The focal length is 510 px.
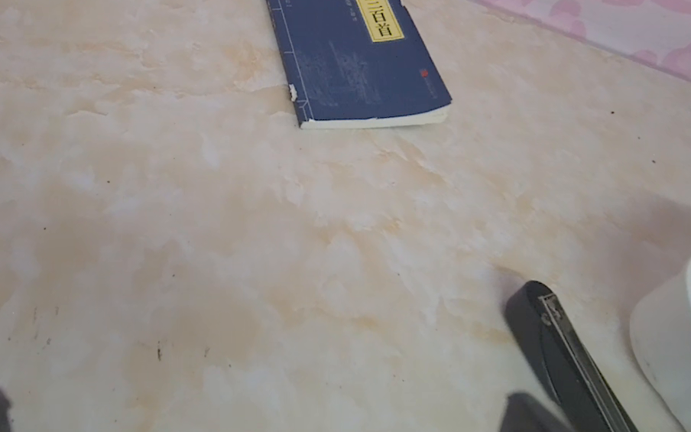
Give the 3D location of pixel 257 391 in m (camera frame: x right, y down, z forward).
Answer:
(-0.053, 0.089, 0.301)

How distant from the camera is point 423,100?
434 millimetres

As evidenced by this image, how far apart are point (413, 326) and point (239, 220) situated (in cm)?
12.9

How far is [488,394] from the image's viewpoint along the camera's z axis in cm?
36.0

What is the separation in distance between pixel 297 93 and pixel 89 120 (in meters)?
0.16

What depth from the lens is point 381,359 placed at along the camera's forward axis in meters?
0.34

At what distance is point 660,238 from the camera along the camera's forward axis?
0.49 metres

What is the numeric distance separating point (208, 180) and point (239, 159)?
0.03m

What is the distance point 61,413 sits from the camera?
25.5 cm

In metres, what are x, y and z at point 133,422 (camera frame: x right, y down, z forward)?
(-0.111, 0.098, 0.268)

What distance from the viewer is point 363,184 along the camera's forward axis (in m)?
0.40

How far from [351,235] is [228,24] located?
0.20 meters

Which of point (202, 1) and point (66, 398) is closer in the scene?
point (66, 398)

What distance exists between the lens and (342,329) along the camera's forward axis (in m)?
0.34

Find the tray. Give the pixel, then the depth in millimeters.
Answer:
(663,330), 387 millimeters

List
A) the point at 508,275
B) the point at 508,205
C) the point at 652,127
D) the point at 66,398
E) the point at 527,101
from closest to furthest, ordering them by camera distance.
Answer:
the point at 66,398 → the point at 508,275 → the point at 508,205 → the point at 527,101 → the point at 652,127

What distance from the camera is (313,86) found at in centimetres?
40.9

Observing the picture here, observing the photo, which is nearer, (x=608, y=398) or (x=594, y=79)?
(x=608, y=398)
